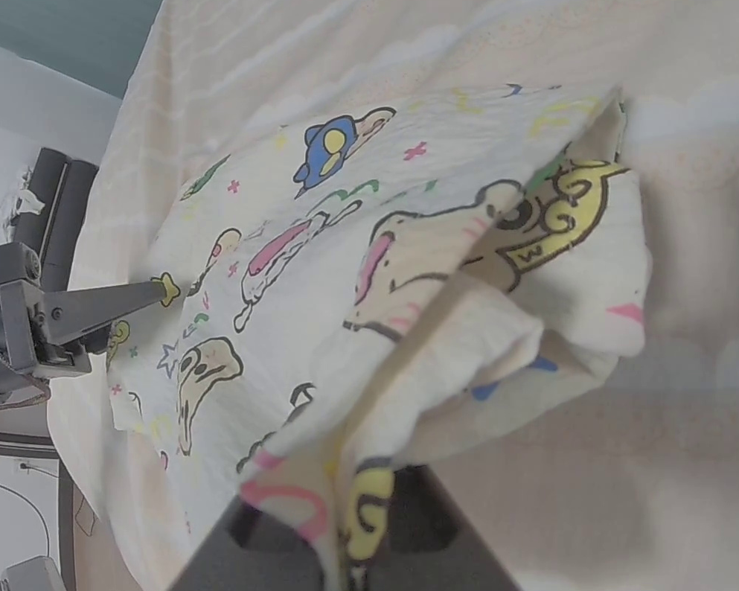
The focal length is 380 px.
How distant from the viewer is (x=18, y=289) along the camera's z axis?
0.165 m

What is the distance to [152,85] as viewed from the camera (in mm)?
499

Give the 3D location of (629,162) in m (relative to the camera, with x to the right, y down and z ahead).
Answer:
(0.087, -0.039, 0.110)

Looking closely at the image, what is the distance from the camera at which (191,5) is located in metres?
0.501

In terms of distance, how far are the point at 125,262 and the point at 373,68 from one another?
14.41 inches

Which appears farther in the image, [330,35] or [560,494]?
[330,35]

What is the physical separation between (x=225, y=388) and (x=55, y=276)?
205.9 cm

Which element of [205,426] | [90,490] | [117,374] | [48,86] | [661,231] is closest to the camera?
[661,231]

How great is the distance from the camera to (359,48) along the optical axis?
201 millimetres

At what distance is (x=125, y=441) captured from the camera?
32.1 cm

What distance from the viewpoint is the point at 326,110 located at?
0.697 ft

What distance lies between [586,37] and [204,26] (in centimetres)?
51.0

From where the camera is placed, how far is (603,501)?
0.349 feet

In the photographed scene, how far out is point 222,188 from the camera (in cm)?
22.6

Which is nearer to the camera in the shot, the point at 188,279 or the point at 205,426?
the point at 205,426

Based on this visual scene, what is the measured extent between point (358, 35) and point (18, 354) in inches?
10.83

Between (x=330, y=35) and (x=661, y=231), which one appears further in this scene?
(x=330, y=35)

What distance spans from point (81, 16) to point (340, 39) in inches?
76.05

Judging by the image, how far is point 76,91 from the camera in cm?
155.8

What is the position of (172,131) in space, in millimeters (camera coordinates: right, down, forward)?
(-231, -184, 385)

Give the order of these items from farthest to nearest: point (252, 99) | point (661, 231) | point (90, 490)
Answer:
1. point (90, 490)
2. point (252, 99)
3. point (661, 231)

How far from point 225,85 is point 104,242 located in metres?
0.343

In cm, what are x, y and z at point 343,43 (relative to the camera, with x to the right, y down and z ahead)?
(-1.4, -16.0, 21.2)
